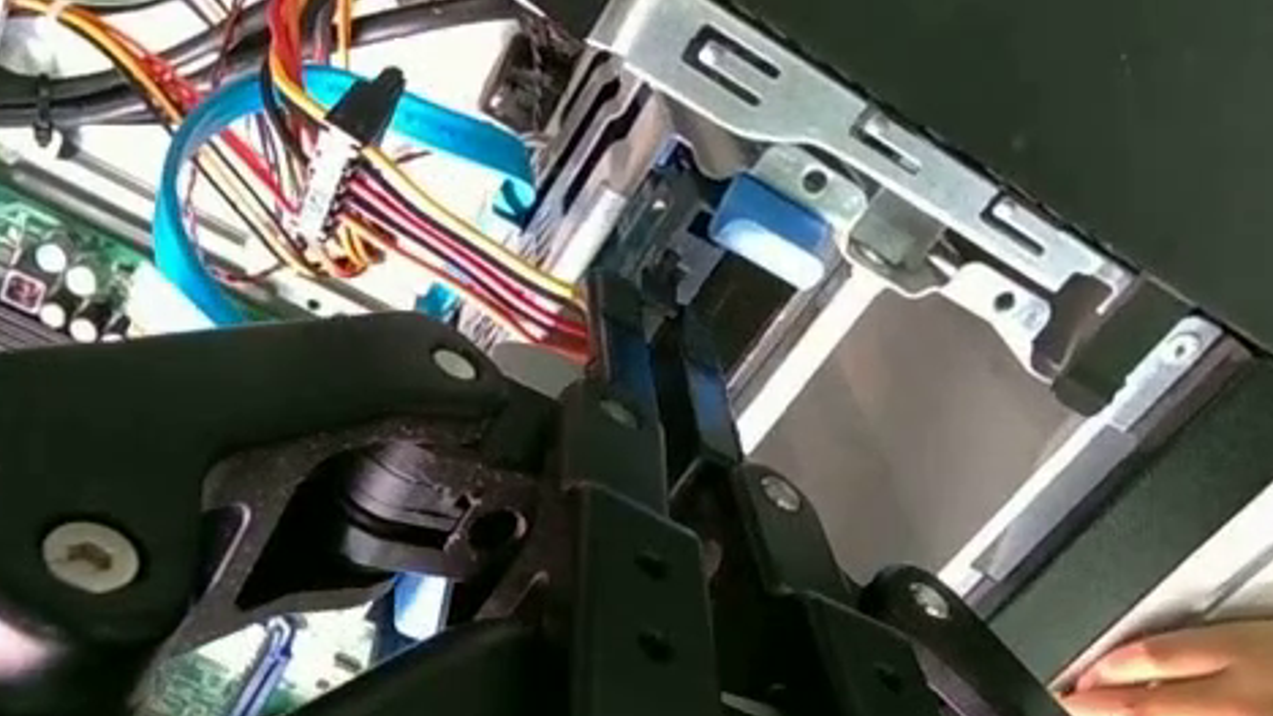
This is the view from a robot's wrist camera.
the blue carrier width (real): 0.010 meters
the blue carrier distance to camera: 0.150 meters
the blue carrier measured length: 0.018 meters
